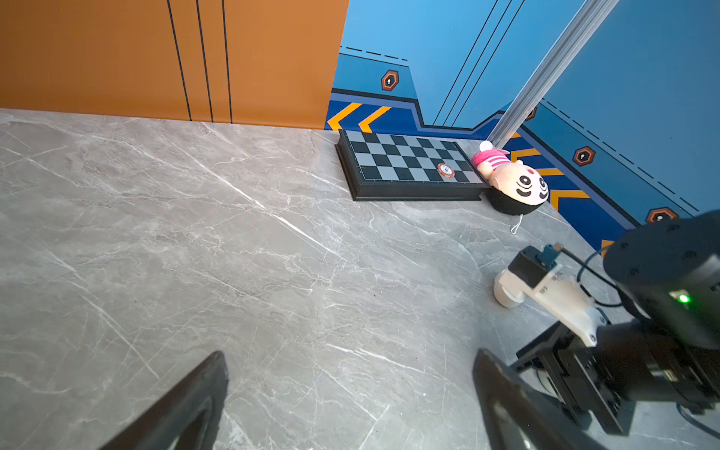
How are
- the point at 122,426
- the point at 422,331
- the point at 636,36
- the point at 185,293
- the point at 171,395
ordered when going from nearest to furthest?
the point at 171,395 → the point at 122,426 → the point at 185,293 → the point at 422,331 → the point at 636,36

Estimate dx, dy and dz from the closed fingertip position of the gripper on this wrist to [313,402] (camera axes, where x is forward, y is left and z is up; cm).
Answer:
(16.6, 3.8, -12.5)

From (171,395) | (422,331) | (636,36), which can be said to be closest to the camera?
(171,395)

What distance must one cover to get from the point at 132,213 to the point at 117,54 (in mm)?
253

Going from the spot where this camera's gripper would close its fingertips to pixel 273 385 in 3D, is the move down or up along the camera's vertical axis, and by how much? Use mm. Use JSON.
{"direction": "down", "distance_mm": 108}

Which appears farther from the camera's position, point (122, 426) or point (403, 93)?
point (403, 93)

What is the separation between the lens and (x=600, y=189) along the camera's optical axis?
0.619 meters

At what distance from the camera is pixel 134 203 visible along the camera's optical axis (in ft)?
1.114

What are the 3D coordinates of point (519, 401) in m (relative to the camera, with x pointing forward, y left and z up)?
(0.074, -0.050, -0.050)

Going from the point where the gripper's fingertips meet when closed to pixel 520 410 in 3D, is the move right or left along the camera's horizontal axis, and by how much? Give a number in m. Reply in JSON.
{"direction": "right", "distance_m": 0.051}

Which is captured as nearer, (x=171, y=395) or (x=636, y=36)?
(x=171, y=395)

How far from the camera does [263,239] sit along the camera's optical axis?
1.182ft

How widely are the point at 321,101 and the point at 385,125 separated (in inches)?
7.56

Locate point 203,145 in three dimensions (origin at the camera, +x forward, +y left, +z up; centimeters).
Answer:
(44.2, 25.9, 12.2)

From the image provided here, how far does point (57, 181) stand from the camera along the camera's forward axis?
0.328 m

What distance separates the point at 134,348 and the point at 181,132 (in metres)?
0.341

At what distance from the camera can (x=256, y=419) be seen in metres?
0.240

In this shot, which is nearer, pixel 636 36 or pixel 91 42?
pixel 91 42

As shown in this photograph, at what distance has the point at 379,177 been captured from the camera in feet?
1.518

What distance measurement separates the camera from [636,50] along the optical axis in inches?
21.65

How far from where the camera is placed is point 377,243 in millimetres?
413

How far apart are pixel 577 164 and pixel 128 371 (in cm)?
94.5

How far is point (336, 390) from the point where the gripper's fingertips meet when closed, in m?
0.216

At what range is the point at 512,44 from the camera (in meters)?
0.616

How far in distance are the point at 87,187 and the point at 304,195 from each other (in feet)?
0.945

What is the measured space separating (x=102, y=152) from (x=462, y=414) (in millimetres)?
592

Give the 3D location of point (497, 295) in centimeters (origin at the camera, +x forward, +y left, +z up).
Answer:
(40.3, -23.5, -11.2)
